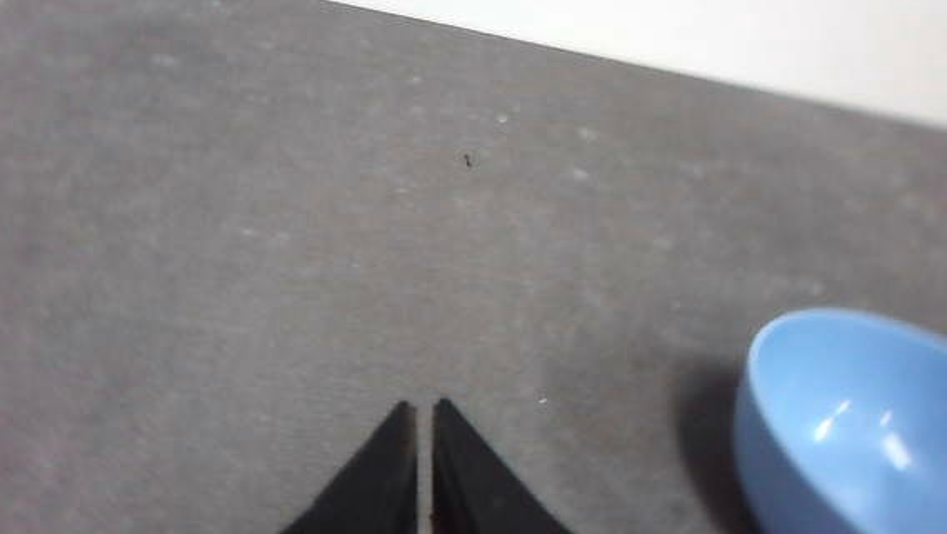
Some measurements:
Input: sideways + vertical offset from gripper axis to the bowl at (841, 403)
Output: right 6.7 inches, down 4.0 inches
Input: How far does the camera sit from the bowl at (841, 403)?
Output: 12.3 inches
